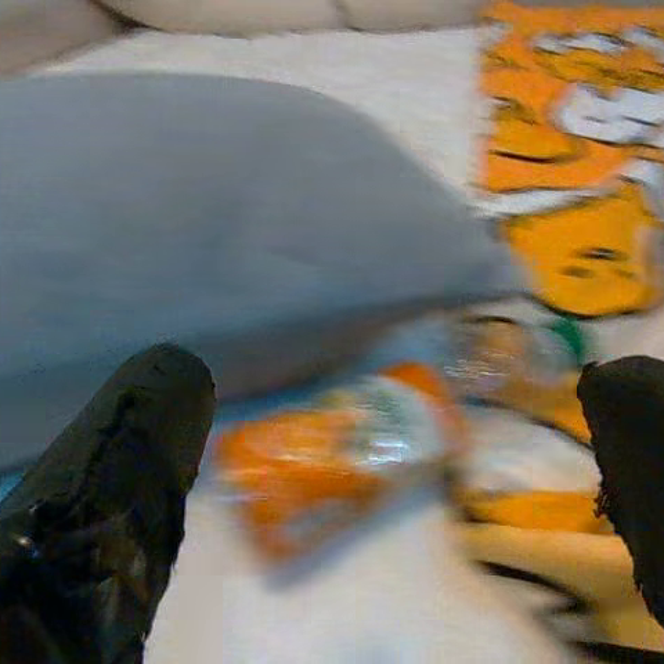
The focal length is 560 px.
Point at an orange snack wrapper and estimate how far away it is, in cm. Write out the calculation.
Position in the image: (307, 471)
Edges: (237, 507), (451, 394)
Apparent size = √((451 - 237)² + (507 - 394)²) = 242 px
True size ≈ 9.0 cm
Depth = focal length · true size / apparent size = 560 · 9.0 / 242 = 20.8 cm
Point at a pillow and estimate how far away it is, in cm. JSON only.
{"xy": [237, 220], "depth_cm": 19.8}
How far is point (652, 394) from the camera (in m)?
0.083
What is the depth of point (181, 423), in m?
0.084
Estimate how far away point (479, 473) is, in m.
0.220
